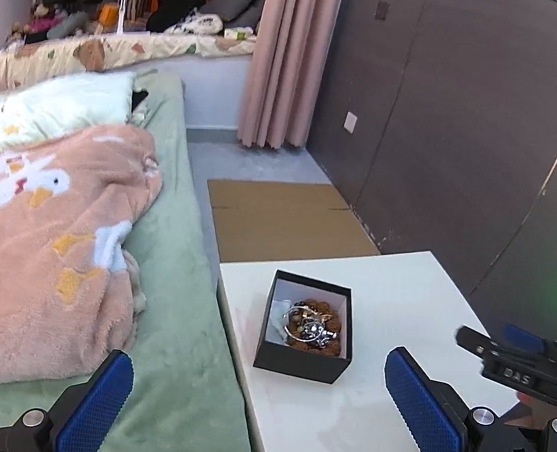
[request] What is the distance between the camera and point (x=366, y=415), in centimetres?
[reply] approx. 32.7 cm
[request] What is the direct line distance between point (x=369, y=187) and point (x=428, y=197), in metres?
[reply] approx. 0.381 m
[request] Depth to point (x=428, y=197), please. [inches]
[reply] approx. 42.4 in
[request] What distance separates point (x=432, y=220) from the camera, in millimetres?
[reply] approx. 1057 mm
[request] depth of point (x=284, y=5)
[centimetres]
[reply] approx. 135.0 cm
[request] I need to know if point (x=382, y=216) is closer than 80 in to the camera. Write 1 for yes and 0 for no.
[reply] 1
